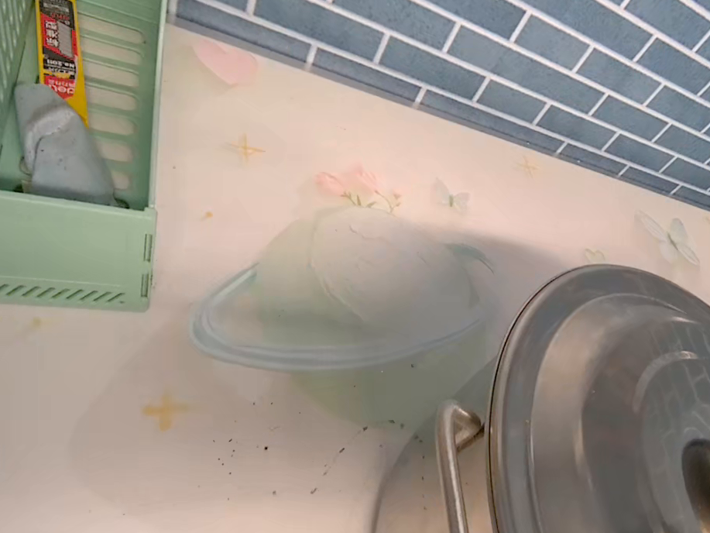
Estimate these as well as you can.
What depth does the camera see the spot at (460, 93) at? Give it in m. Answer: Somewhere near 0.607 m.
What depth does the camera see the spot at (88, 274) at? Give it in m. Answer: Somewhere near 0.337 m.
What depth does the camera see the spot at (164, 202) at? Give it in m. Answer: Somewhere near 0.422 m.
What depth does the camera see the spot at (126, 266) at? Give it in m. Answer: Somewhere near 0.334 m.
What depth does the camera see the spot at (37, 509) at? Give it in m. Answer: Somewhere near 0.305 m.
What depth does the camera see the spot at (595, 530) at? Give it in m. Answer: Somewhere near 0.173 m.
